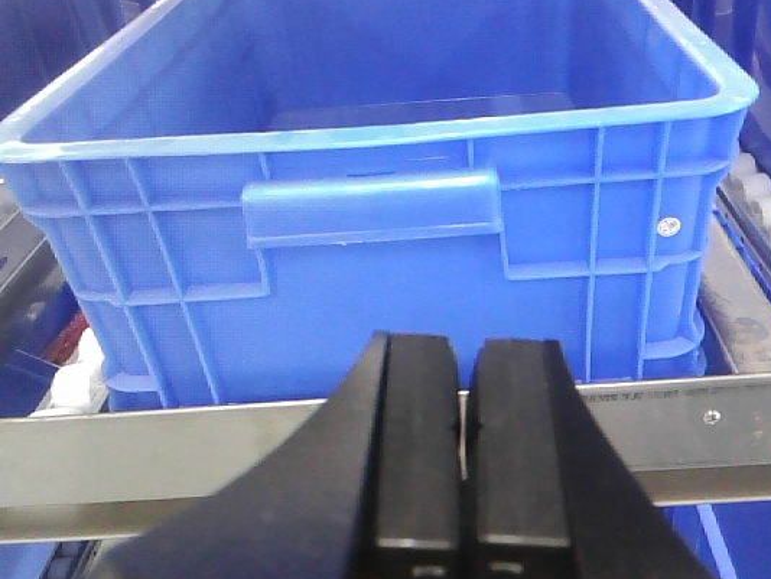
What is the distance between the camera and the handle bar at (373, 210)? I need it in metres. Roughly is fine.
0.29 m
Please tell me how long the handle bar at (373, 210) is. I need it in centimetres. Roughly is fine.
10 cm
